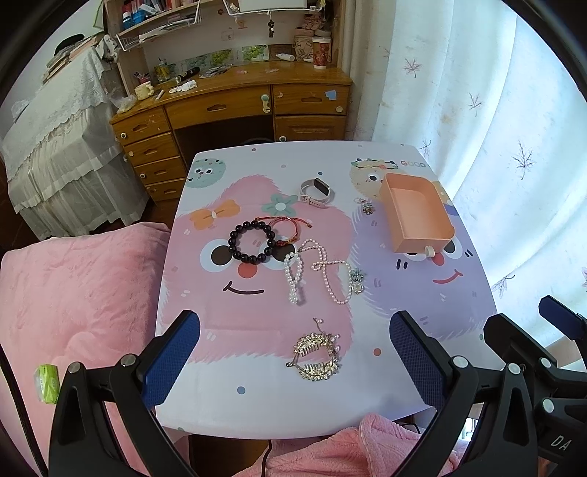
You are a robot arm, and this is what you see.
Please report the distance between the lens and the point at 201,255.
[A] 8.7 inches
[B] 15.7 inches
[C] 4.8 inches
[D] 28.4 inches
B
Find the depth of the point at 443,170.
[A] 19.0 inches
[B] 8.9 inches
A
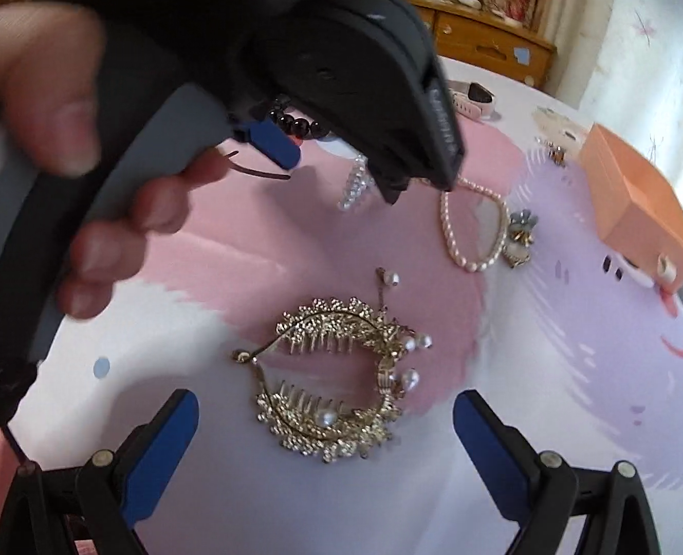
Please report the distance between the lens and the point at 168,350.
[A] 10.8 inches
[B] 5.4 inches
B
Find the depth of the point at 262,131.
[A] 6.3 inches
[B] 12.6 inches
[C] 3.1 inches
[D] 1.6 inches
A
